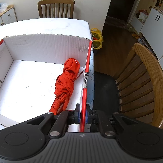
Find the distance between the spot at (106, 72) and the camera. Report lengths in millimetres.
The camera is 1210 millimetres from the spot at (106, 72).

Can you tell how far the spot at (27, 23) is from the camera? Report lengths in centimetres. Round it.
It's 43 centimetres away.

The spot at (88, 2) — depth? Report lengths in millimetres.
Roughly 856 millimetres.

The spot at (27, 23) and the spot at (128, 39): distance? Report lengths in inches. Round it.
Around 79 inches, point to point.

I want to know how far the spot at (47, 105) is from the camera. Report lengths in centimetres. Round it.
Roughly 22 centimetres from the viewpoint.

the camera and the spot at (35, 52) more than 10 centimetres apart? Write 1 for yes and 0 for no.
1

